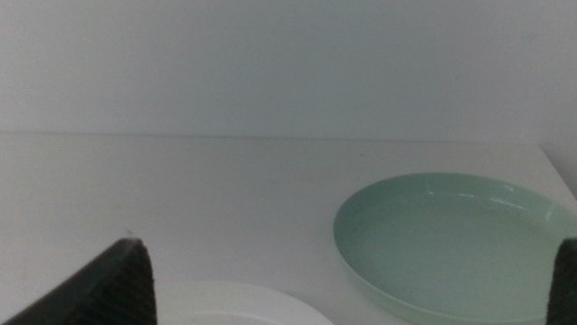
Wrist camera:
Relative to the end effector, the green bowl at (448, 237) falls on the right.
